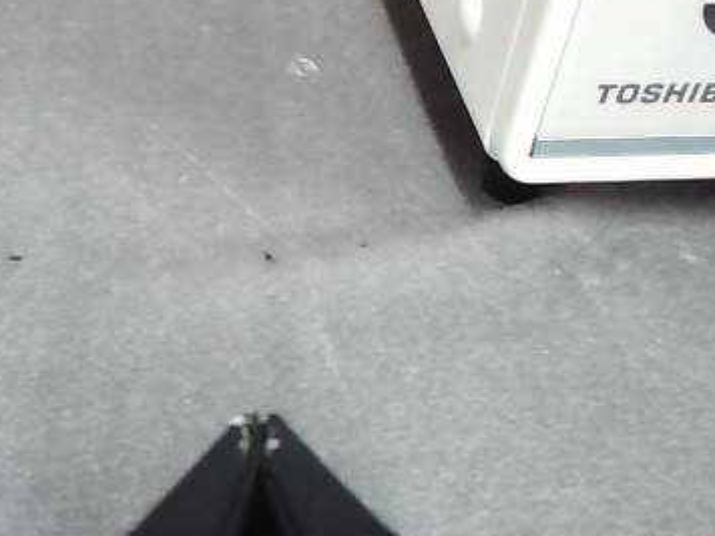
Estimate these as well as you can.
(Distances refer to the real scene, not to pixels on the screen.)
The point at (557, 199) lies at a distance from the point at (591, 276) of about 3.4 cm.
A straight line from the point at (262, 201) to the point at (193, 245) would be 3.0 cm long.
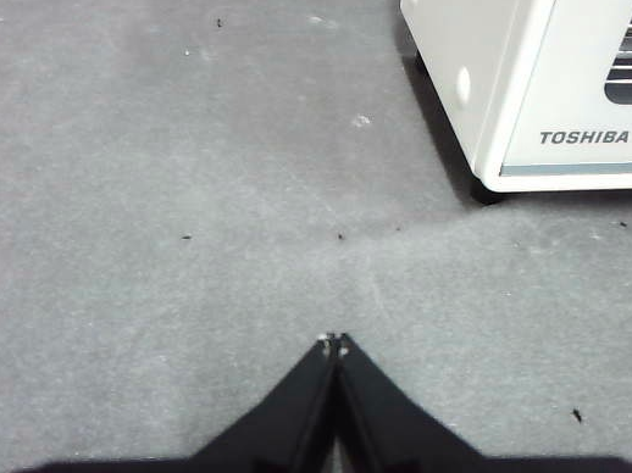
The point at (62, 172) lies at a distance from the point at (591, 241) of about 27.1 cm.
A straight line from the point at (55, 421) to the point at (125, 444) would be 2.7 cm long.
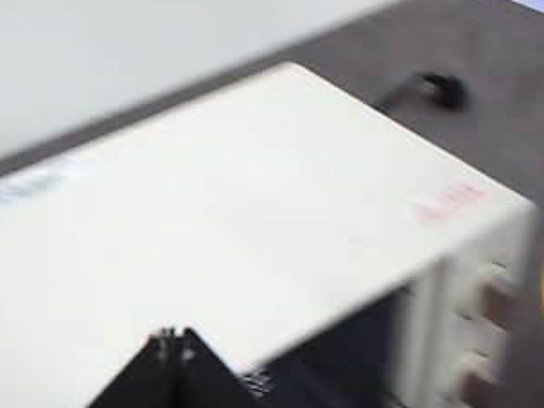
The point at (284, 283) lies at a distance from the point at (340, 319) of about 3.2 cm.
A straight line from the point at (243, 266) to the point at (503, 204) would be 14.9 cm long.
